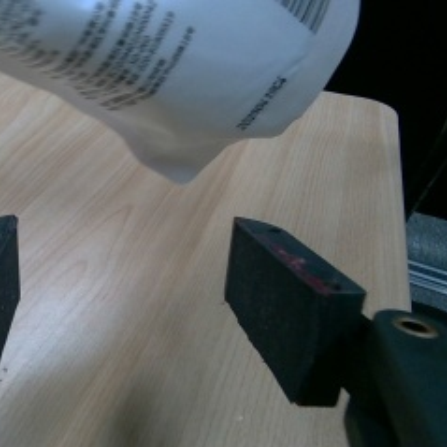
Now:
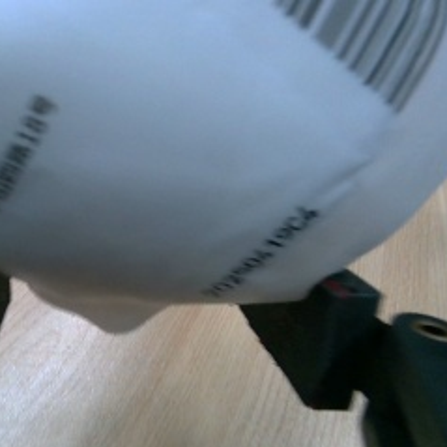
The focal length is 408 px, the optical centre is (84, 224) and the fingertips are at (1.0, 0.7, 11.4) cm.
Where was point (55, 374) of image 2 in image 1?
[73, 307]
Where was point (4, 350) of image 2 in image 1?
[36, 284]
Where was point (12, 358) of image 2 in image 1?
[42, 290]
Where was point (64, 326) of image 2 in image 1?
[91, 255]
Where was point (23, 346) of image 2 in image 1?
[53, 276]
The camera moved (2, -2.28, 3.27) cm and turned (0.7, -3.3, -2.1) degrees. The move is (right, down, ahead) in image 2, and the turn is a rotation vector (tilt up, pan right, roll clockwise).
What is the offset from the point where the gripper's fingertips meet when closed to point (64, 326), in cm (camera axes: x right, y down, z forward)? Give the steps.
Same point in image 1: (91, 255)
Lens distortion: small
With the camera's turn undone = (91, 255) rotated by (-0.7, 3.3, 2.1) degrees = (113, 261)
Disparity in y = 261 - 326 = -65 px
Pixels from centre = 261 - 224 = 37 px
Depth = (focal length * move down - pixels from centre * move ahead) / disparity = (408 * (-2.28) - 37 * 3.27) / (-65) = (-930.24 - 120.99) / (-65) = -1051.23 / (-65) = 16.2 cm
Right of the camera = (x - centre x) * depth / focal length = (64 - 84) * 16.2 / 408 = -0.8 cm
Down from the camera = (y - centre y) * depth / focal length = (326 - 224) * 16.2 / 408 = 4.0 cm
Offset = (right, down, depth) - fingertips = (-0.8, 4.0, 16.2) - (1.0, 0.7, 11.4) = (-1.8, 3.3, 4.8) cm
Would closing now pinch that exact spot? no
